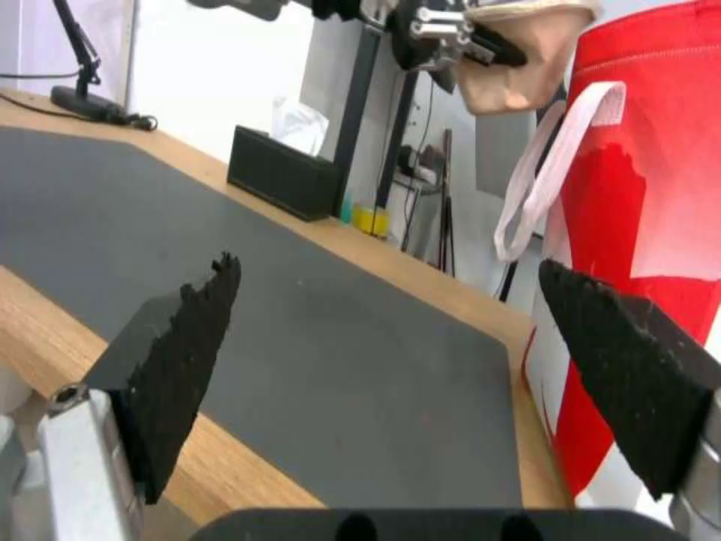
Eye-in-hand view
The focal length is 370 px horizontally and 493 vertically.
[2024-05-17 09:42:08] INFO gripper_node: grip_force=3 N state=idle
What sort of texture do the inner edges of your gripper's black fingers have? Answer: rough and jagged
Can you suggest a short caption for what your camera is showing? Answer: Open gripper over a mostly clear desk
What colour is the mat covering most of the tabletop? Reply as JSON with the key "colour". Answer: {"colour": "dark grey"}
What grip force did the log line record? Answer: 3 N
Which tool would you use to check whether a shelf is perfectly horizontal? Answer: a spirit level
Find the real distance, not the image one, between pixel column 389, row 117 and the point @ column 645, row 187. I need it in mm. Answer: 1181
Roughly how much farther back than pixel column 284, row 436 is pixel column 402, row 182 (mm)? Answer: 1774
